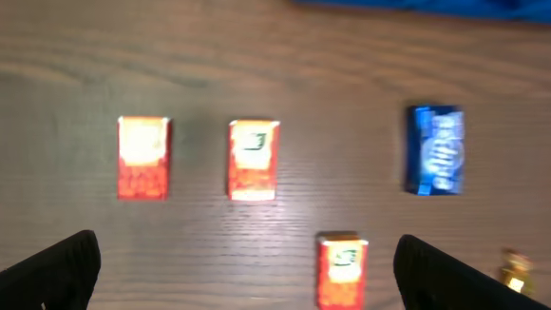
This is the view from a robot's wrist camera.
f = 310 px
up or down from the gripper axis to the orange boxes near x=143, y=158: down
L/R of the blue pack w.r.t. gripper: right
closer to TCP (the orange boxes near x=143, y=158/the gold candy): the orange boxes
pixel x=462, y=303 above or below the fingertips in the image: below
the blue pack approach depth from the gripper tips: 17 cm
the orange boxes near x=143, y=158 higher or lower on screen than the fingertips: higher
